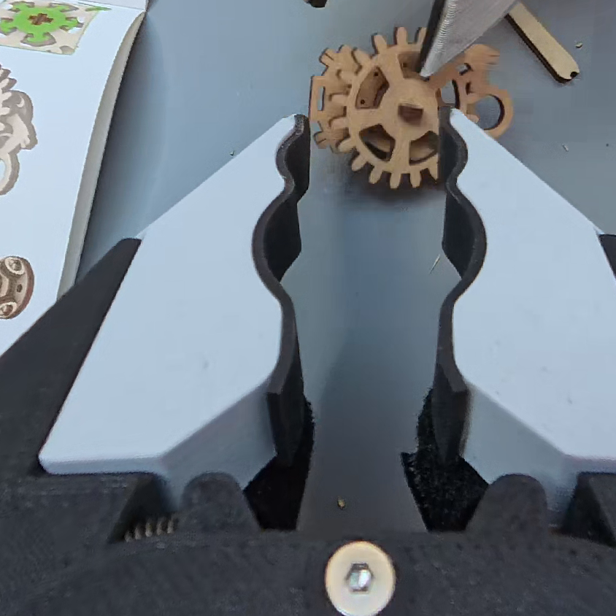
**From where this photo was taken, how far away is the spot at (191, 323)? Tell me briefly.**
The estimated depth of the spot at (191, 323) from the camera is 84mm.

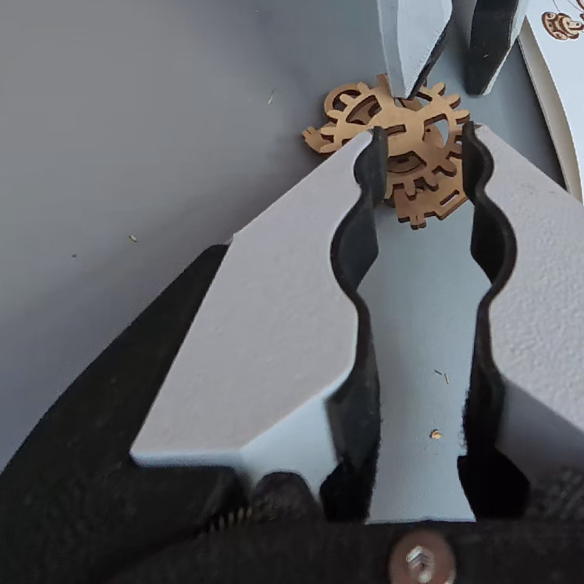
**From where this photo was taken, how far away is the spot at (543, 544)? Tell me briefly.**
The estimated depth of the spot at (543, 544) from the camera is 53mm.

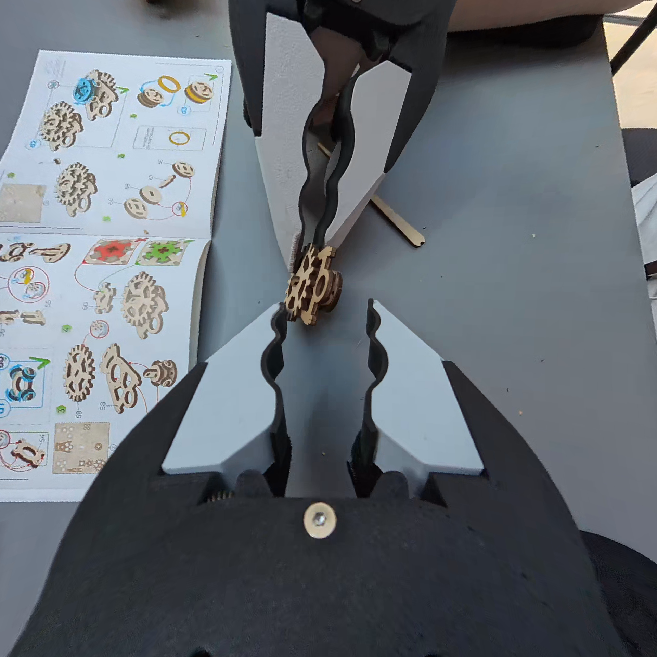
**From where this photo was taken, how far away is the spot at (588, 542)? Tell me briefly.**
The estimated depth of the spot at (588, 542) from the camera is 141mm.

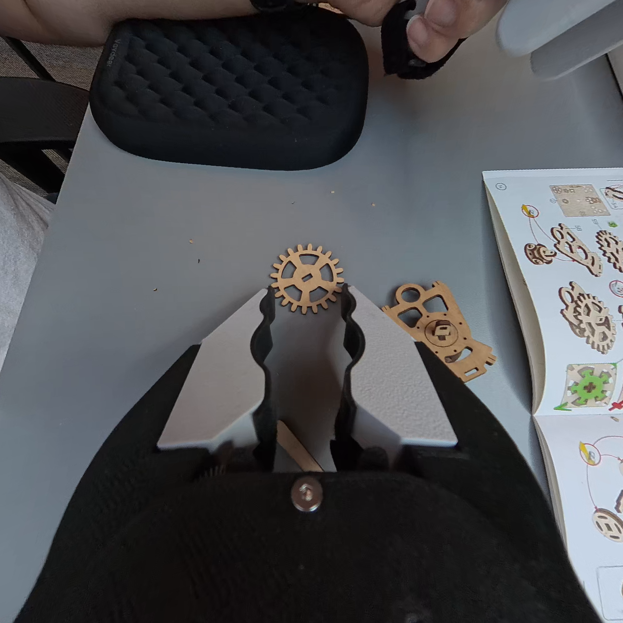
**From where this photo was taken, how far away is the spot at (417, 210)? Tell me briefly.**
The estimated depth of the spot at (417, 210) from the camera is 168mm.

